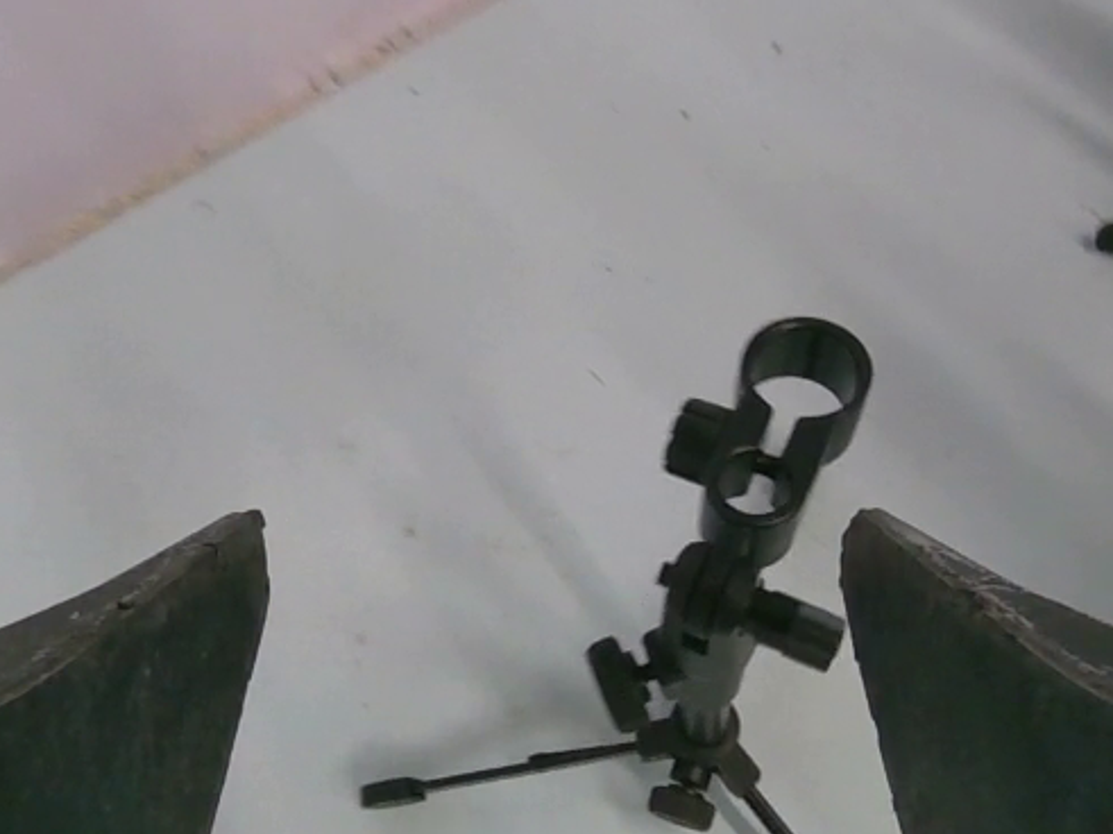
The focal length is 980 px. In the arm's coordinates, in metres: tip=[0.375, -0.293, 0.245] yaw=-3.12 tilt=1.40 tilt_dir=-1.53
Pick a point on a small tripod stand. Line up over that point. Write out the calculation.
Small tripod stand: at (728, 615)
Where the gripper would land: (602, 684)
Error right in the image ≈ 0.028 m
Error up in the image ≈ 0.002 m
Image right, in the arm's axes = (cos(yaw), sin(yaw)) = (cos(-3.12), sin(-3.12)) = (-1.000, -0.022)
Image up, in the arm's axes = (-sin(yaw), cos(yaw)) = (0.022, -1.000)
Move = error right × image right + error up × image up = 0.028 × (-1.000, -0.022) + 0.002 × (0.022, -1.000) = (-0.028, -0.003) m
Target = tip + move = (0.375, -0.293) + (-0.028, -0.003) = (0.347, -0.296) m
Length of the move = √((-0.028)² + (-0.003)²) = 0.028 m
Lined up to begin with (within 0.02 m)? 0.028 ≥ 0.02, so no
